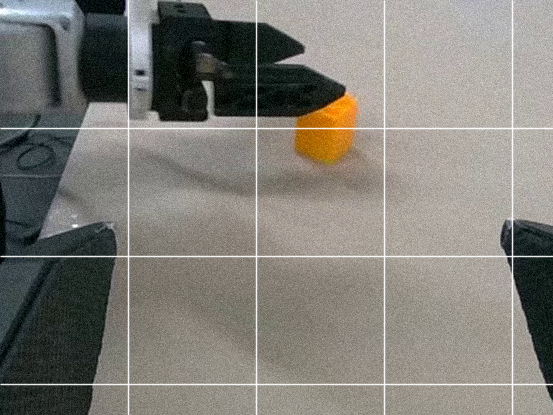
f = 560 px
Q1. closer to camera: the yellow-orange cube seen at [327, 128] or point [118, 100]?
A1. Point [118, 100].

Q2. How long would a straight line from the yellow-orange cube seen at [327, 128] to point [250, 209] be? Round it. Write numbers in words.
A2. Seven centimetres.

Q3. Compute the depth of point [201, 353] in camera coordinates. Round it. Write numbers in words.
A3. Twenty-five centimetres.

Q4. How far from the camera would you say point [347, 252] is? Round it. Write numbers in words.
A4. Thirty-one centimetres.

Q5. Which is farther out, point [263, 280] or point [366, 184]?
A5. Point [366, 184].

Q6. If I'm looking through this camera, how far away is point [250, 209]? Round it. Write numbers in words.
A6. Thirty-three centimetres.

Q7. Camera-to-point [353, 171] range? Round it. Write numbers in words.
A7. Thirty-seven centimetres.

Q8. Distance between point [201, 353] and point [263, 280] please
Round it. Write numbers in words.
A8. Five centimetres.

